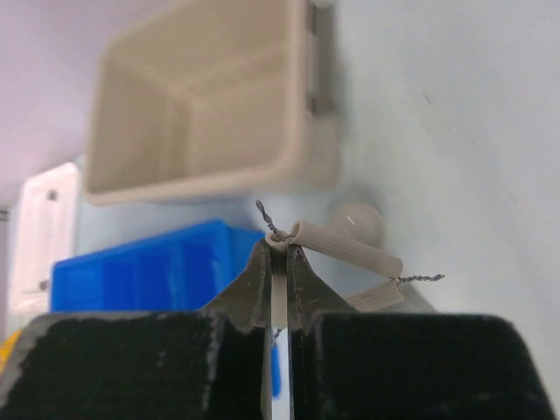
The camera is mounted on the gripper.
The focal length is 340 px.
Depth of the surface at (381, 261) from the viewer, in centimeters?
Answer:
15.0 centimeters
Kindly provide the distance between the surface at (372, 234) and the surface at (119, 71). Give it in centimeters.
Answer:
35.9 centimeters
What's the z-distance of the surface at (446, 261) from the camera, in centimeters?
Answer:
31.3 centimeters
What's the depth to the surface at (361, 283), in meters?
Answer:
0.349 meters
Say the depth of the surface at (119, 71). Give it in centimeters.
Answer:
41.8 centimeters
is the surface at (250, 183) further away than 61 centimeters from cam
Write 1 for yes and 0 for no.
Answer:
0
